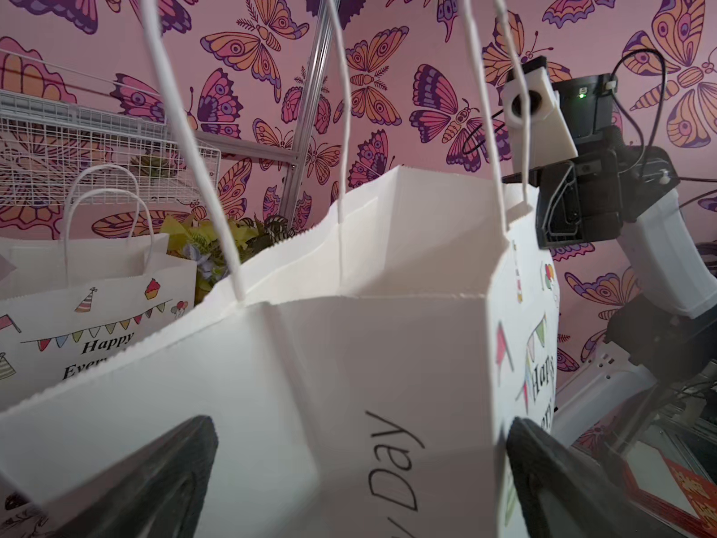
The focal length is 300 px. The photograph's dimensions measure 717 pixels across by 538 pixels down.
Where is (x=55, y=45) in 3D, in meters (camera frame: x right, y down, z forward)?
(-0.417, -0.288, 0.417)

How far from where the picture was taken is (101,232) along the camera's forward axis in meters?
0.55

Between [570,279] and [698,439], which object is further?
[698,439]

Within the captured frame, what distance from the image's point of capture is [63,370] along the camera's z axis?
33.6cm

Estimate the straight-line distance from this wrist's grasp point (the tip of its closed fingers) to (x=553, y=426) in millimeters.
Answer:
496

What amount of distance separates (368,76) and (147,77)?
1.602 ft

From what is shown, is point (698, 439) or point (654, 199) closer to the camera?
point (654, 199)

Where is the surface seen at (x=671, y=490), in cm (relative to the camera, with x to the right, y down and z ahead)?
(64.8, 42.7, 61.8)

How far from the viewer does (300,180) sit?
0.91 meters

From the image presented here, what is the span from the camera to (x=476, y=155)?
695 mm

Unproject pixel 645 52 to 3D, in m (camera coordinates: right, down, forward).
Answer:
(0.531, -0.374, 0.539)

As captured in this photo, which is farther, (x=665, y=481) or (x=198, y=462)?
(x=665, y=481)

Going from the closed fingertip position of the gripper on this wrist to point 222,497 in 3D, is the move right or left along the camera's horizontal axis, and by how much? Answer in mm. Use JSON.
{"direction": "left", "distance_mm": 45}

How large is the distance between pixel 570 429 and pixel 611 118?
1.313 ft

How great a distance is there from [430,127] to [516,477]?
0.75 m

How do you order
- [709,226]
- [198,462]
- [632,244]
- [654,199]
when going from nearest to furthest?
[198,462] → [654,199] → [632,244] → [709,226]

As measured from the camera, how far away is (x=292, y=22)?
28.14 inches

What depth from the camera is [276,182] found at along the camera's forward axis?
34.31 inches

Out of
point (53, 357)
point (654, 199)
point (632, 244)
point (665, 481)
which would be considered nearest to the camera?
point (654, 199)

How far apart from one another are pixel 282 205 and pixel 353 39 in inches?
18.09

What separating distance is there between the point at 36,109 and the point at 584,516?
2.056ft

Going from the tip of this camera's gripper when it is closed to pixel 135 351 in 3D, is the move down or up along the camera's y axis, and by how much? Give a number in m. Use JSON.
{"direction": "up", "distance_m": 0.028}

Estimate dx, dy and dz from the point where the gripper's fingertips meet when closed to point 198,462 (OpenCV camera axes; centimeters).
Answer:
(-4.6, 0.1, -1.1)

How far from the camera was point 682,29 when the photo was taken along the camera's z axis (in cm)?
51.3

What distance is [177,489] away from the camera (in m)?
0.08

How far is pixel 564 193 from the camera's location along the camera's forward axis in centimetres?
23.5

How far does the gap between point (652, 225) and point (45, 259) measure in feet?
2.27
